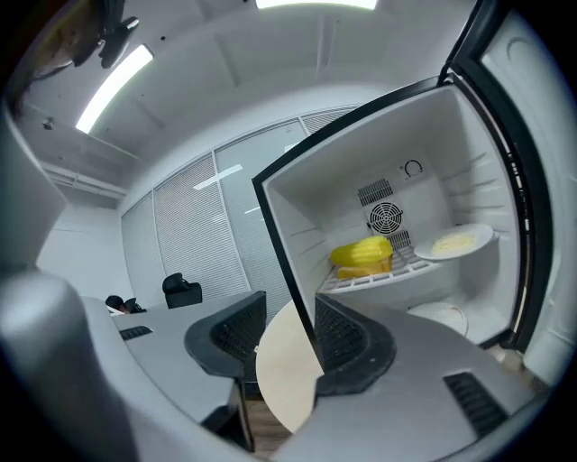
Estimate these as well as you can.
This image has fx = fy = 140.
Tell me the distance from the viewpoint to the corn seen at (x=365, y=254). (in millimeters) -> Its depth is about 222 mm.
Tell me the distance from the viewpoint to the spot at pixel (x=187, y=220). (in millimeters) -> Its depth is about 1379 mm.
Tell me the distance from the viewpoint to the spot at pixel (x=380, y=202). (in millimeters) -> Its depth is about 316 mm.
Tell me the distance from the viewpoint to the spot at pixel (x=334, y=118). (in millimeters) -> Its depth is about 1364 mm.
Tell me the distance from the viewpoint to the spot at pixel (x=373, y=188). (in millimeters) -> Its depth is about 323 mm.
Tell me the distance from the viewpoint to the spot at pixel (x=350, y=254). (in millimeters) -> Its depth is about 254 mm.
